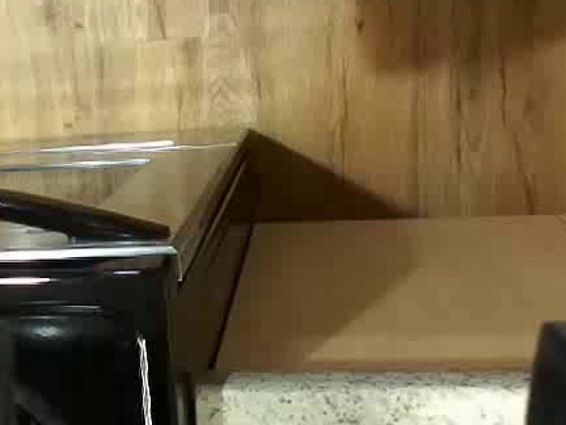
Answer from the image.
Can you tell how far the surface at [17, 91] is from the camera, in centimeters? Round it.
138 cm
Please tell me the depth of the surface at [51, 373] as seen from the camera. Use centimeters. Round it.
59 cm
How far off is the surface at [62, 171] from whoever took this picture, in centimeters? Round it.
114 cm
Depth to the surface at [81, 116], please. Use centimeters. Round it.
138 cm
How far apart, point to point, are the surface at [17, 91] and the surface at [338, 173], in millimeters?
480 mm
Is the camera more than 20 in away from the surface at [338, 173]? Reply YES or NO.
YES
